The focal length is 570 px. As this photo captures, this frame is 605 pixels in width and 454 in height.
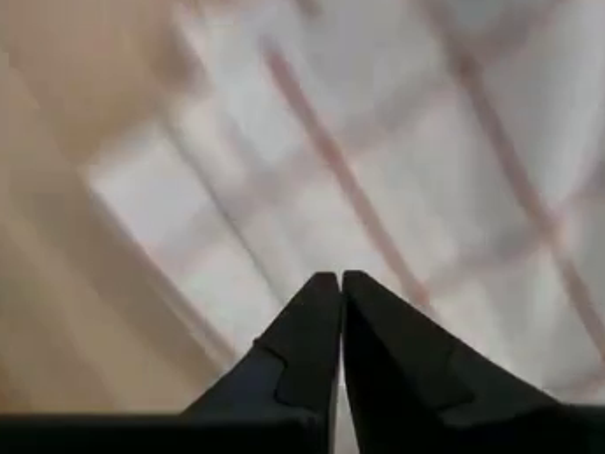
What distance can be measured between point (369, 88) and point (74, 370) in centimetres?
18.3

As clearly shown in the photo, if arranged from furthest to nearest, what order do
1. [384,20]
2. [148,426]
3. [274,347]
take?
[384,20], [274,347], [148,426]

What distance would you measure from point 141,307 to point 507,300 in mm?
156

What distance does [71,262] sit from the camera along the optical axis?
249 millimetres

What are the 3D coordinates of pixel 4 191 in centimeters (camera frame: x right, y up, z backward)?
(-13.0, 1.5, -24.4)

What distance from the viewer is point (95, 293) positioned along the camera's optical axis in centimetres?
25.2

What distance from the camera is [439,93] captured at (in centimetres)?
21.8

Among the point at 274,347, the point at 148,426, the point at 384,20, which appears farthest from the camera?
the point at 384,20

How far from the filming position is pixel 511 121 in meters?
0.22

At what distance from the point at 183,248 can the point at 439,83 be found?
124mm

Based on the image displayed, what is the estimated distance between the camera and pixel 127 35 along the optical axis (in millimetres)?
223

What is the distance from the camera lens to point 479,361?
7.1cm

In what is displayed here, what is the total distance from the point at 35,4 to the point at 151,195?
0.09m

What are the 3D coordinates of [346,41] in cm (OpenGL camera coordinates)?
(1.7, 7.1, -21.6)

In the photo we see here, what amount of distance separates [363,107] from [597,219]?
101mm

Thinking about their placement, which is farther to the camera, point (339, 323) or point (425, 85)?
point (425, 85)

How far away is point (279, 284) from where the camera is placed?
24.3cm

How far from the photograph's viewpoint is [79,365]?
26.1 cm

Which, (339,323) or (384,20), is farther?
(384,20)

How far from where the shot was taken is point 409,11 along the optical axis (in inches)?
8.32

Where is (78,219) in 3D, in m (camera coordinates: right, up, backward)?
(-0.097, 0.003, -0.244)

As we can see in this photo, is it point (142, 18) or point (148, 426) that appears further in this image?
point (142, 18)

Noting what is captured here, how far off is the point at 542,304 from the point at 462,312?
0.03 metres
